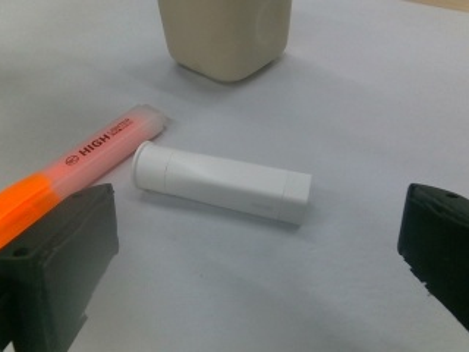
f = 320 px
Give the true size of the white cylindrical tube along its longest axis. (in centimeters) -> 9 centimeters
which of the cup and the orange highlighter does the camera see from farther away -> The cup
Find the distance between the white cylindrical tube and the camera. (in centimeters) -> 15 centimeters
